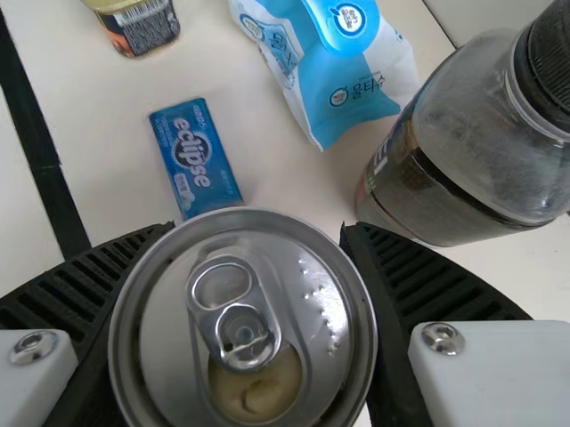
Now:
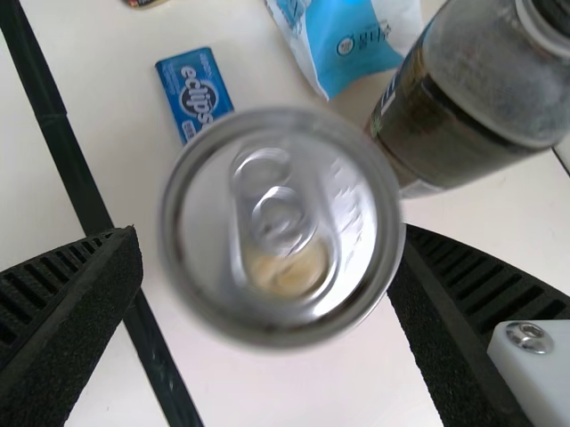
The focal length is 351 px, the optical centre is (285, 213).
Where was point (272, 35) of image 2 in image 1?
[267, 81]
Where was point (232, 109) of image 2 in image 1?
[225, 160]
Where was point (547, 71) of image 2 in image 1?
[541, 154]
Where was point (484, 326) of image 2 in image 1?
on the gripper
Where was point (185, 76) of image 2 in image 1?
[178, 128]
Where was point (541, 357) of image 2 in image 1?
on the gripper
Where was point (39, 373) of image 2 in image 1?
on the gripper
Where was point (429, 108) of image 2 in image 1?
[422, 179]
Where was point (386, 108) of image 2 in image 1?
[378, 169]
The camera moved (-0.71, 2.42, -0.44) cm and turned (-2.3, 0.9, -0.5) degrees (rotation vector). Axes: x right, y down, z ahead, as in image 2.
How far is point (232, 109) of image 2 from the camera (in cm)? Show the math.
Match in image 1: (225, 160)
Lens distortion: small
With the camera's turn undone = (225, 160) rotated by (2.3, -0.9, 0.5) degrees = (219, 145)
Shift in y = 145 − 109 = 36 px
Pixels from centre = 145 − 213 = -68 px
Depth = (focal length × move down − pixels from centre × move ahead) / shift = (351 × 2.42 − (-68) × (-0.44)) / 36 = (849.42 − 29.92) / 36 = 819.5 / 36 = 22.8 cm
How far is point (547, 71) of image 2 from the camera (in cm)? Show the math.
Match in image 1: (541, 154)
Lens distortion: small
With the camera's turn undone = (541, 154) rotated by (2.3, -0.9, 0.5) degrees = (535, 142)
Shift in y = 142 − 71 = 71 px
Pixels from centre = 142 − 213 = -71 px
Depth = (focal length × move down − pixels from centre × move ahead) / shift = (351 × 2.42 − (-71) × (-0.44)) / 71 = (849.42 − 31.24) / 71 = 818.18 / 71 = 11.5 cm
